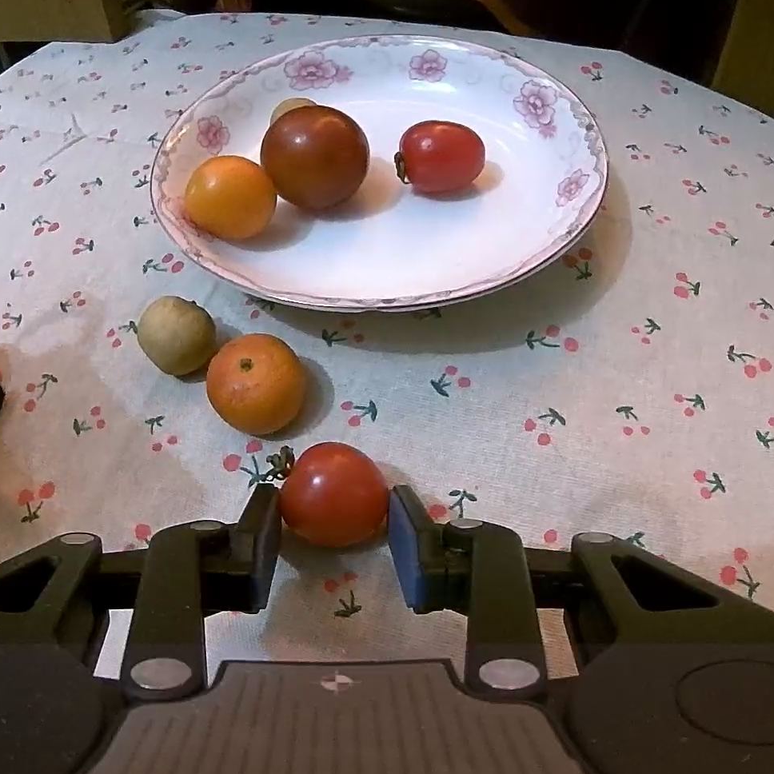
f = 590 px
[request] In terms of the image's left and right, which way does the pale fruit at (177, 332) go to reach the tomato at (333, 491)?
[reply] right
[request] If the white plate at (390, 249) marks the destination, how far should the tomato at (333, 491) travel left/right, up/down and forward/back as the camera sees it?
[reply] 0.021 metres right, 0.073 metres up, 0.089 metres forward
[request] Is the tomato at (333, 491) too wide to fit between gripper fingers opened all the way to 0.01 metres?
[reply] yes
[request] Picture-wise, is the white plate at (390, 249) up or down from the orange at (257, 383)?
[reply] up
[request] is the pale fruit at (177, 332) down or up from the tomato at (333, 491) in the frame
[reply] up
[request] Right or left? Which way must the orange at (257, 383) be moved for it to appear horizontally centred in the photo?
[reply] right
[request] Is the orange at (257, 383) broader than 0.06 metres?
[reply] no
